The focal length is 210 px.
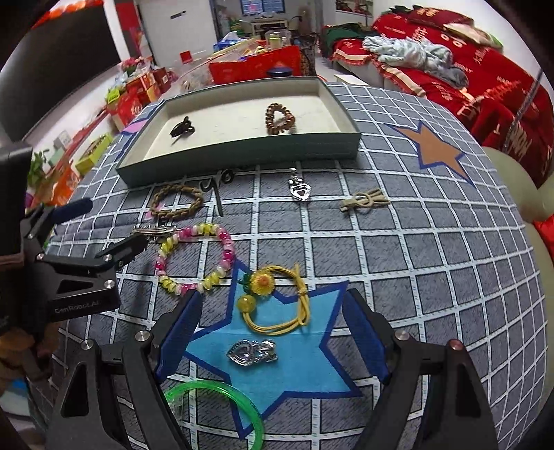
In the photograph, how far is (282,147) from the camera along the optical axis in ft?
0.666

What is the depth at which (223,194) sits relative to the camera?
206 millimetres

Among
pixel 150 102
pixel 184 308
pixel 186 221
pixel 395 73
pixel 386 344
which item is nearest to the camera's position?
pixel 386 344

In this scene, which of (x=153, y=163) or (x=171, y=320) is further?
(x=153, y=163)

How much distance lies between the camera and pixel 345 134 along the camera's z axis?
0.619ft

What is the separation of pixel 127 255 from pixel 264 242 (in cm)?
11.2

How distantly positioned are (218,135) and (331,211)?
0.185 metres

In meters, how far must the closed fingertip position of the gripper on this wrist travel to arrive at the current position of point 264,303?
0.022

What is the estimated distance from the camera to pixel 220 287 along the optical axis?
0.156m

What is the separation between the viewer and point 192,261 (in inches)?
6.69

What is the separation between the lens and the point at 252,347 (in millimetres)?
128

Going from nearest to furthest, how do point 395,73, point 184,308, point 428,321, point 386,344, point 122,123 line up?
point 386,344
point 184,308
point 428,321
point 395,73
point 122,123

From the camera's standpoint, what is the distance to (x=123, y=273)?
0.169 m

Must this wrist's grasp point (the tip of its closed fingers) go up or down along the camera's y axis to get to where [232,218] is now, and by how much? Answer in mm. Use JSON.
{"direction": "up", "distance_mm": 52}

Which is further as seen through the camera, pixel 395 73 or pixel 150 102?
pixel 150 102

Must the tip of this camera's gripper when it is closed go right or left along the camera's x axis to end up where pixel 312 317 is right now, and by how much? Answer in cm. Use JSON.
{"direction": "right", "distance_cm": 2.7}

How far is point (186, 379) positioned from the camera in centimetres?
12.0

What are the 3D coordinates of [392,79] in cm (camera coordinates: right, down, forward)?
(76.1, -99.0, 90.2)

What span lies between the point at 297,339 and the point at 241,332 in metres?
0.039

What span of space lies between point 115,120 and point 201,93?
204.4cm

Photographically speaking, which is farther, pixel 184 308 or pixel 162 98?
pixel 162 98

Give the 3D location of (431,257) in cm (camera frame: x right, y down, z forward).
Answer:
(14.3, 1.9, 15.0)

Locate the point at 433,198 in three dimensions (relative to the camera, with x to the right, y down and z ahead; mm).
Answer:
(179, -42, 182)

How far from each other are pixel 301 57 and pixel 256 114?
696 mm

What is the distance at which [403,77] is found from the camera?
80.6cm

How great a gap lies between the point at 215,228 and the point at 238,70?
0.682 metres

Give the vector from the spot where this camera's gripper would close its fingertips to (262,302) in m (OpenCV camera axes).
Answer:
(-0.007, 0.011, 0.019)
